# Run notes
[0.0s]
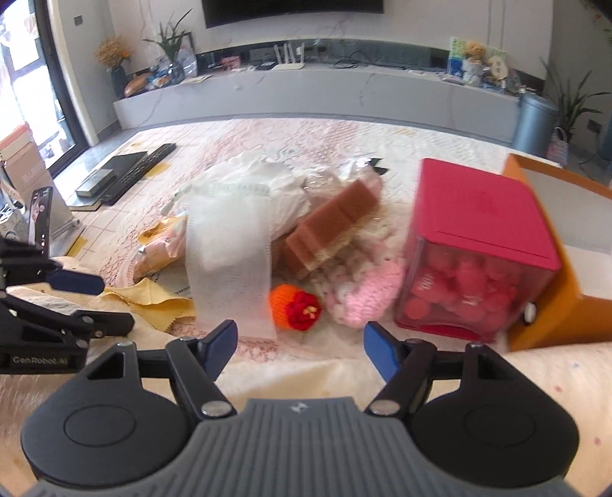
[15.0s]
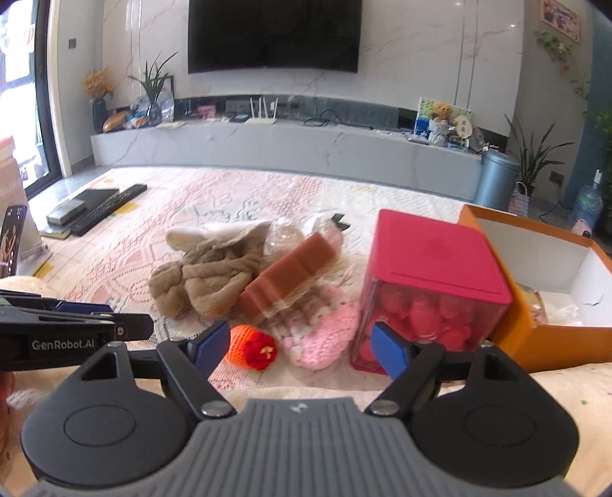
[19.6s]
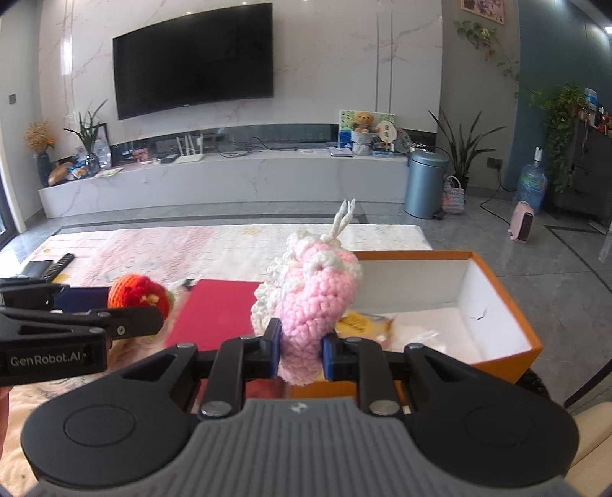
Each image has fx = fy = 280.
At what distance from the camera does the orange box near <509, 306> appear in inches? The camera is 12.3 inches from the orange box near <509, 306>.
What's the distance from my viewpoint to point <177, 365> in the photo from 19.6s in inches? It's 3.0 inches away.
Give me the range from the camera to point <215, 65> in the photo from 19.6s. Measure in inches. Around 59.6 inches.
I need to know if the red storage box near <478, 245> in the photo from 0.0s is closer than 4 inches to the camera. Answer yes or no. no
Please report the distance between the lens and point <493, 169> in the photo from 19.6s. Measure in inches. Maybe 77.5 inches.
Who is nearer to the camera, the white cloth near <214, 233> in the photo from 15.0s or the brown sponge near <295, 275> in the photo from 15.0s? The closer one is the brown sponge.
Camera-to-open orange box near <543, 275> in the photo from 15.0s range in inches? 14.0 inches.
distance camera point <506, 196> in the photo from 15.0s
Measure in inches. I'd estimate 55.8 inches.
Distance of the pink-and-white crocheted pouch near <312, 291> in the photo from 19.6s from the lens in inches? Close to 4.5 inches.
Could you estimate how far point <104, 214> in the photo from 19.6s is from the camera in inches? It's about 74.1 inches away.
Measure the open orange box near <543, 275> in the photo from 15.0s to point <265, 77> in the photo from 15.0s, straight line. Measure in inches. That's roughly 79.0 inches.
